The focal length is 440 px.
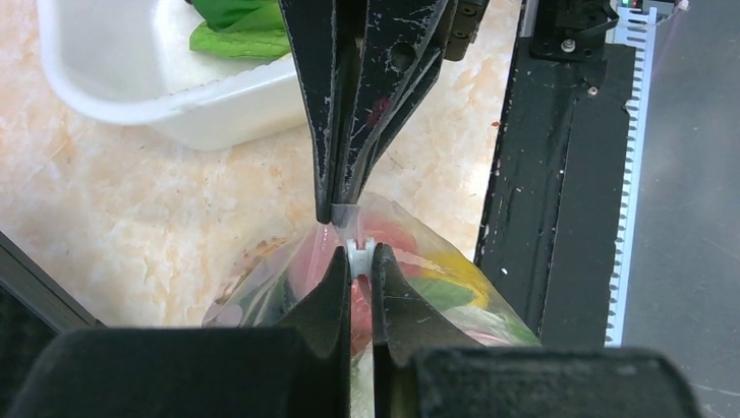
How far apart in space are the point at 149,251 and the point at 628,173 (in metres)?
0.469

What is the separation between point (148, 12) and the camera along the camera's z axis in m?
0.478

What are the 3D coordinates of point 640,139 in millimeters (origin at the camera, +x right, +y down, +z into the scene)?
(256, -66, 413)

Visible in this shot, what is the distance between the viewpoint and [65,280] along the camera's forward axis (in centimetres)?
43.8

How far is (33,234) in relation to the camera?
1.487 ft

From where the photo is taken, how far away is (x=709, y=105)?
1.358ft

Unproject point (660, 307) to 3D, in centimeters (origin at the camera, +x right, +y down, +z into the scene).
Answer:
(25.0, 8.5, 37.9)

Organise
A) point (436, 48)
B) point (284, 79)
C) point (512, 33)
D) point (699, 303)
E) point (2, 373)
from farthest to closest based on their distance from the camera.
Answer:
point (512, 33) → point (699, 303) → point (2, 373) → point (284, 79) → point (436, 48)

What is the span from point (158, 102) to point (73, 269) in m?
0.245

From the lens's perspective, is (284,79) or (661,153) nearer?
(284,79)

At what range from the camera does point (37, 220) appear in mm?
456

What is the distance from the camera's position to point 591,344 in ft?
1.239

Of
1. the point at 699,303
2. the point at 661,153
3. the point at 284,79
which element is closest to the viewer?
the point at 284,79

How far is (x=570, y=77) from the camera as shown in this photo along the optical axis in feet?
1.423

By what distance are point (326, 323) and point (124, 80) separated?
16.24 inches

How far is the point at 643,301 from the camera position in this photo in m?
0.382

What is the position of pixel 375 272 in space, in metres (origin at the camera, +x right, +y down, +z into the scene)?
(0.001, 0.017, 0.121)

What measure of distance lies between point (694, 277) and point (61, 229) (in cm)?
60.8

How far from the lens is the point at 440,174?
42.9cm

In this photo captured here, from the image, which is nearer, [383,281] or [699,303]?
[383,281]

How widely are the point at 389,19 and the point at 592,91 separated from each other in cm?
38.5

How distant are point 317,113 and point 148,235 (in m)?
0.367
